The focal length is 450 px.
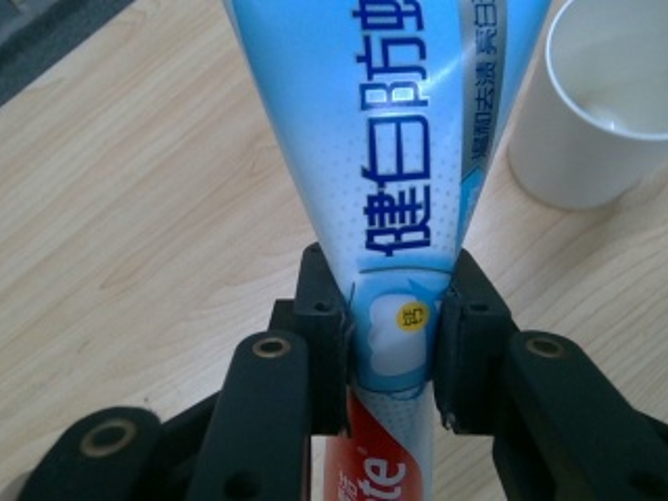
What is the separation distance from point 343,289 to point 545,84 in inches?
6.03

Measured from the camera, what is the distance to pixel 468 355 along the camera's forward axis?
79mm

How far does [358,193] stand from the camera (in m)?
0.078

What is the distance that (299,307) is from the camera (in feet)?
0.265

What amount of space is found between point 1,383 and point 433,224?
0.337 metres

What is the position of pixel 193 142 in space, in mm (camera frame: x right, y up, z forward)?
(-98, 75, 316)

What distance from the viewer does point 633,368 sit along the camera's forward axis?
23.3 centimetres

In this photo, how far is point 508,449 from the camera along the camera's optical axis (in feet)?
0.242

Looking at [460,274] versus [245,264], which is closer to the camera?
[460,274]

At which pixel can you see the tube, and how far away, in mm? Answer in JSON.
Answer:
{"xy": [385, 157], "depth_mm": 76}

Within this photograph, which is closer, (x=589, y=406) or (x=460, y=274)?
(x=589, y=406)

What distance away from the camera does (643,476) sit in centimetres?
5.0

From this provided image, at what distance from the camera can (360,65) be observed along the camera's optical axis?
0.237 ft

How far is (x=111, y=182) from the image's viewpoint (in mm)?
321

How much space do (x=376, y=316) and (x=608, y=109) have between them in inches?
9.92

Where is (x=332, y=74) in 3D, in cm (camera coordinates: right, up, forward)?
(0.0, 2.8, 7.3)

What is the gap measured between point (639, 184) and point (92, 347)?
0.346 m

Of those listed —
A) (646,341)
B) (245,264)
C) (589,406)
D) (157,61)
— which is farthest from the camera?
(157,61)
